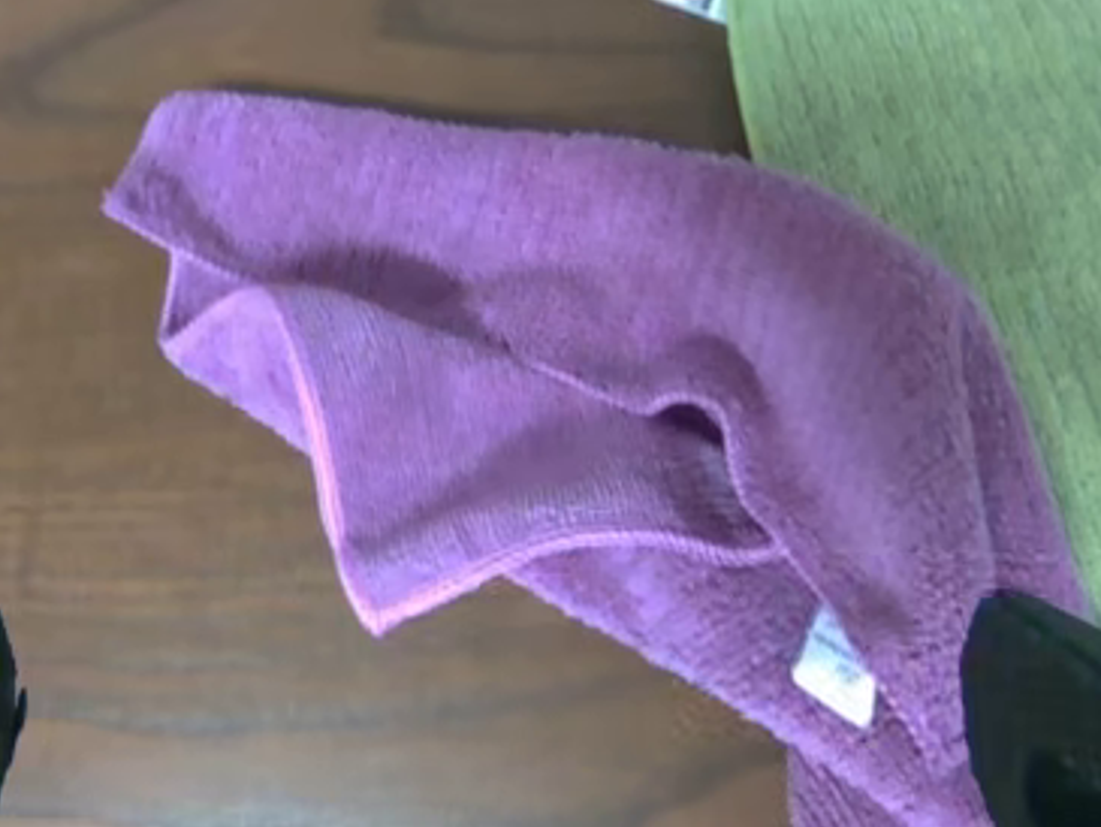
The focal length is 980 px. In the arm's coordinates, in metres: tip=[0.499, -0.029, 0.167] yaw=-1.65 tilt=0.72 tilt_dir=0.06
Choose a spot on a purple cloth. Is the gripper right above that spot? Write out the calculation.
Purple cloth: pixel (631, 381)
Where the gripper would land: (550, 627)
Error right in the image ≈ 0.023 m
Error up in the image ≈ 0.063 m
Image right, in the arm's axes = (cos(yaw), sin(yaw)) = (cos(-1.65), sin(-1.65)) = (-0.079, -0.997)
Image up, in the arm's axes = (-sin(yaw), cos(yaw)) = (0.997, -0.079)
Move = error right × image right + error up × image up = 0.023 × (-0.079, -0.997) + 0.063 × (0.997, -0.079) = (0.061, -0.028) m
Target = tip + move = (0.499, -0.029) + (0.061, -0.028) = (0.560, -0.057) m
Distance to move = √(0.061² + (-0.028)²) = 0.067 m
Lined up (within 0.02 m)? 0.067 ≥ 0.02, so no
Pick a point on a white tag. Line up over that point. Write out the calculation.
White tag: pixel (831, 671)
Where the gripper would land: (550, 627)
Error right in the image ≈ 0.063 m
Error up in the image ≈ -0.007 m
Image right, in the arm's axes = (cos(yaw), sin(yaw)) = (cos(-1.65), sin(-1.65)) = (-0.079, -0.997)
Image up, in the arm's axes = (-sin(yaw), cos(yaw)) = (0.997, -0.079)
Move = error right × image right + error up × image up = 0.063 × (-0.079, -0.997) + (-0.007) × (0.997, -0.079) = (-0.012, -0.062) m
Target = tip + move = (0.499, -0.029) + (-0.012, -0.062) = (0.487, -0.091) m
Distance to move = √((-0.012)² + (-0.062)²) = 0.063 m
Already lined up (within 0.02 m)? 0.063 ≥ 0.02, so no
